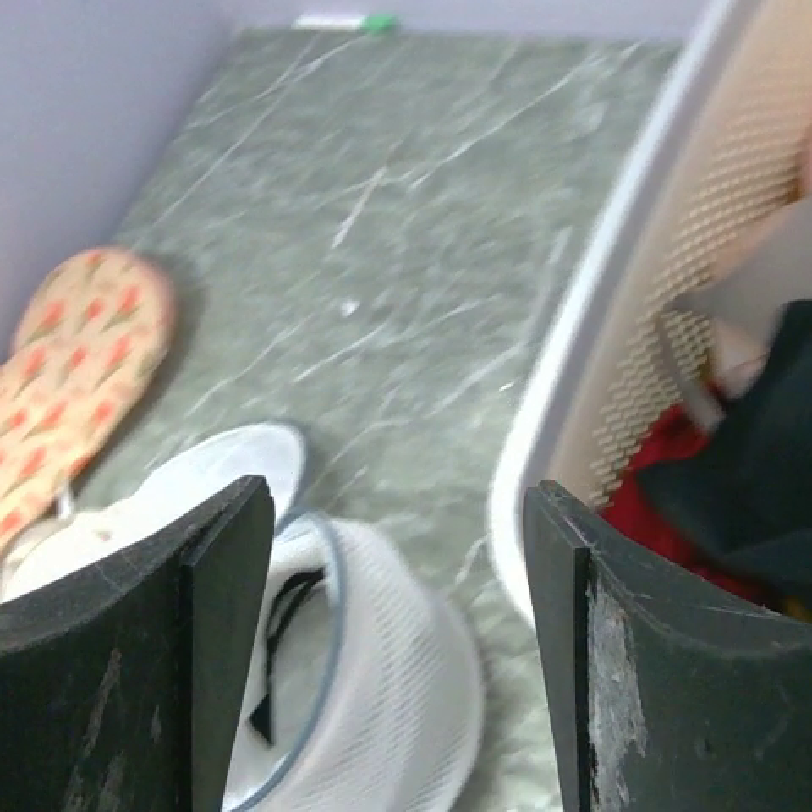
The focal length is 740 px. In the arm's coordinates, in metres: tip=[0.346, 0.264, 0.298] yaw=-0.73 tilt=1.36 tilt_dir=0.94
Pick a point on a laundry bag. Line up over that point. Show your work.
Laundry bag: pixel (779, 54)
Spot straight below the gripper: (639, 665)
Offset right in the image ≈ 0.116 m
Offset up in the image ≈ 0.235 m
Image right, in the arm's axes = (cos(yaw), sin(yaw)) = (cos(-0.73), sin(-0.73)) = (0.745, -0.667)
Image up, in the arm's axes = (-sin(yaw), cos(yaw)) = (0.667, 0.745)
Move = offset right × image right + offset up × image up = 0.116 × (0.745, -0.667) + 0.235 × (0.667, 0.745) = (0.243, 0.098) m
Goal = tip + move = (0.346, 0.264) + (0.243, 0.098) = (0.589, 0.362) m
Distance to move = √(0.243² + 0.098²) = 0.262 m
Already lined up (within 0.02 m)? 0.262 ≥ 0.02, so no
